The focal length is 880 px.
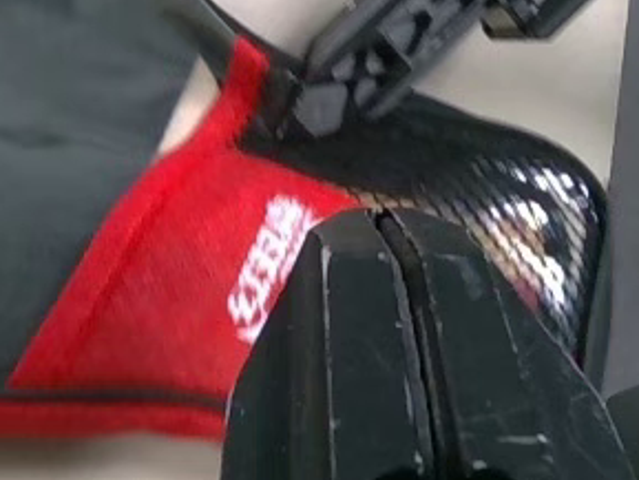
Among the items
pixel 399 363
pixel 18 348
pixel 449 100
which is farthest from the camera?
pixel 449 100

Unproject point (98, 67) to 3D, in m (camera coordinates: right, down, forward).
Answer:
(-0.062, -0.049, 0.242)

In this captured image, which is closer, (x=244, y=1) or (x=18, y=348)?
(x=18, y=348)

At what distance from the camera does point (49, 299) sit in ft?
0.658

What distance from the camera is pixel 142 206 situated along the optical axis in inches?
8.17

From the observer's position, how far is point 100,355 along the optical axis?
0.190 meters

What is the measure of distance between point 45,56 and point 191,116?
45 mm

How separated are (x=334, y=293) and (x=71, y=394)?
12.7cm

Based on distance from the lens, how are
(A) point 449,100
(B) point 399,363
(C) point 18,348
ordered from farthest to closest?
(A) point 449,100, (C) point 18,348, (B) point 399,363

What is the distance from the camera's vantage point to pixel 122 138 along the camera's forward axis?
0.761ft

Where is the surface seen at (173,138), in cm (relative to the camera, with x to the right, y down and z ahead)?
(-3.9, -2.8, 23.5)

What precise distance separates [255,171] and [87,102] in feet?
0.173

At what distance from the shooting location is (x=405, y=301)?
0.073 meters

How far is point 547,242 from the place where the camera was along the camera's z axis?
21.9 cm

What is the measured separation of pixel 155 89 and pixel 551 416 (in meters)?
0.196

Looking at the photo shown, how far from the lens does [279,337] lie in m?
0.075

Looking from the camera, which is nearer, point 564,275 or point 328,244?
point 328,244

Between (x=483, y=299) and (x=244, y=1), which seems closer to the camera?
(x=483, y=299)

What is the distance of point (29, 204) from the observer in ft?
0.702

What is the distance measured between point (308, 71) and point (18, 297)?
0.091m

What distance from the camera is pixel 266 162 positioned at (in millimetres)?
228

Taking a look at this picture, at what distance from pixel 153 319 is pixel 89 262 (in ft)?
0.066

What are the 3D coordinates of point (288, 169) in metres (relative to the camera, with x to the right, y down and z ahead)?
(-0.008, -0.019, 0.227)
